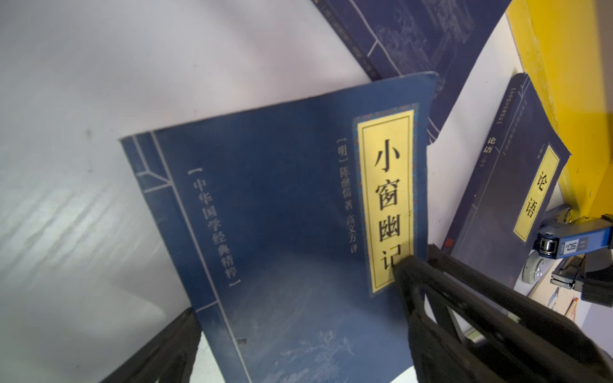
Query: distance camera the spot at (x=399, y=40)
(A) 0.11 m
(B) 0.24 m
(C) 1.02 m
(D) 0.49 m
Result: (A)
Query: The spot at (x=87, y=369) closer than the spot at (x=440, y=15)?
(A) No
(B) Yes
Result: (B)
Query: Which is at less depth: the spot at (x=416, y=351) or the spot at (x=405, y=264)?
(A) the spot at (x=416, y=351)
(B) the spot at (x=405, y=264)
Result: (A)
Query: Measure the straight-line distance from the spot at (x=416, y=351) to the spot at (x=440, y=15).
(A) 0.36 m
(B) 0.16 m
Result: (B)
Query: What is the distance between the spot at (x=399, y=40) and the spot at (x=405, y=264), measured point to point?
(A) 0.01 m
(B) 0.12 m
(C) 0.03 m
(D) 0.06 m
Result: (B)
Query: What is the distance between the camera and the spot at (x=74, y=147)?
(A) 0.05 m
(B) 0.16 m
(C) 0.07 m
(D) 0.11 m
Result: (C)
